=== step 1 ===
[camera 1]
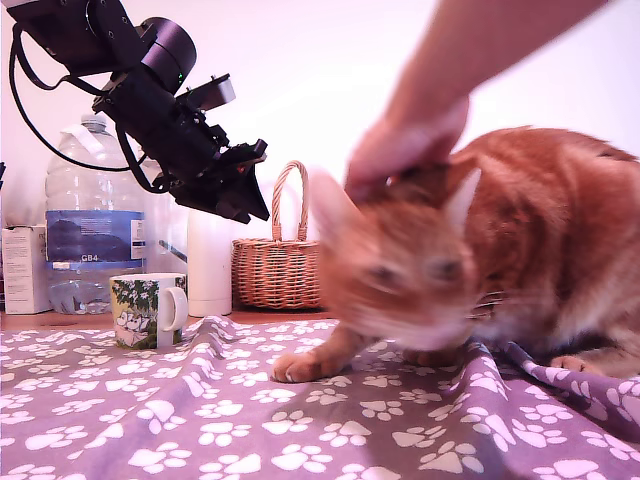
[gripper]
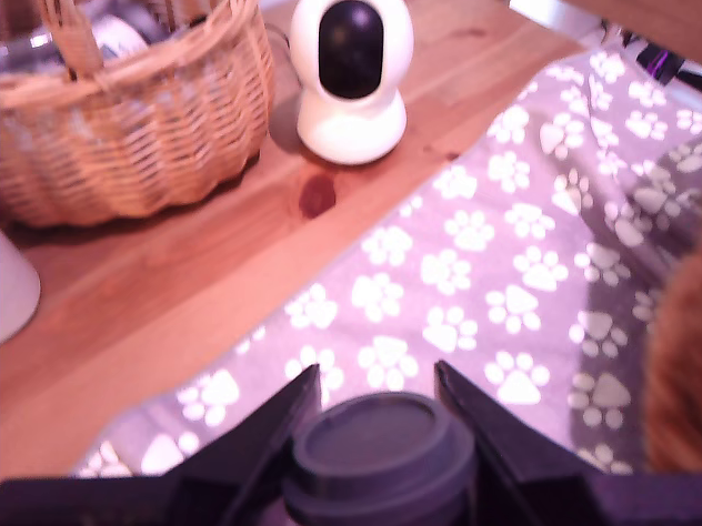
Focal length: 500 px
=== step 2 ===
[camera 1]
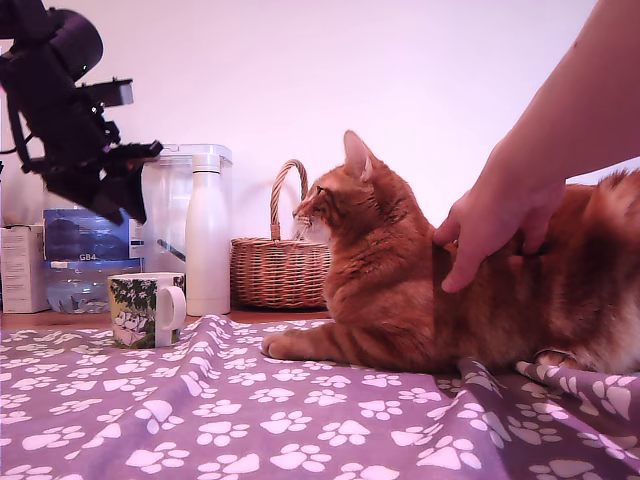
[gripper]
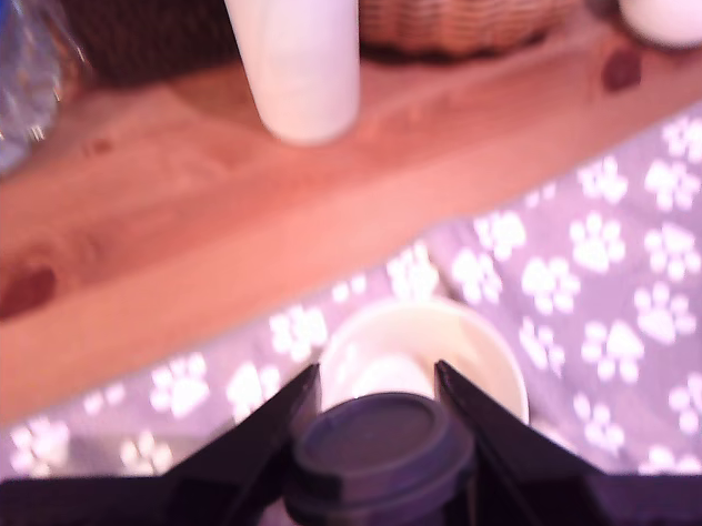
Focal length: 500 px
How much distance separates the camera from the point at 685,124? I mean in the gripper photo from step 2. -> 0.326 m
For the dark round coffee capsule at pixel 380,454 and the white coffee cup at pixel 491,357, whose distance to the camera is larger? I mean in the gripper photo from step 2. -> The white coffee cup
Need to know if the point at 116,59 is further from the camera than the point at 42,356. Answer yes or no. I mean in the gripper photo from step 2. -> Yes
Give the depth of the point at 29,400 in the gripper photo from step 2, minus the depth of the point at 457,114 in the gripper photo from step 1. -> -0.134 m
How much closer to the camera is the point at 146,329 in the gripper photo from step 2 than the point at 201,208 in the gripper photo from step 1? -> 0.058 m
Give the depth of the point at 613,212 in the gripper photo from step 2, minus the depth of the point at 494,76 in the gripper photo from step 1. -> -0.138 m
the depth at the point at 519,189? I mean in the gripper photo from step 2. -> 0.314 m
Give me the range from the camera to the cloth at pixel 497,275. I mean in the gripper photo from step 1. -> 0.317 m
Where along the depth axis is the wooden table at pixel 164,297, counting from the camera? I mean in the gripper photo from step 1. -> 0.306 m
